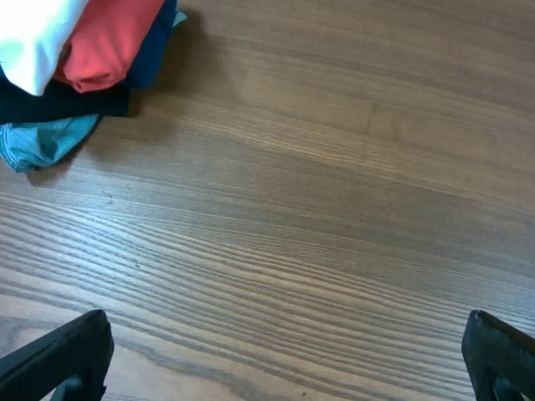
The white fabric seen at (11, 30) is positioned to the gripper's left.
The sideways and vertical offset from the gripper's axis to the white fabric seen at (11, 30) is 21.0 centimetres left and 6.7 centimetres up.
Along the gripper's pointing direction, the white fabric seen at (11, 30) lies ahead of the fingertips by 22.9 centimetres.
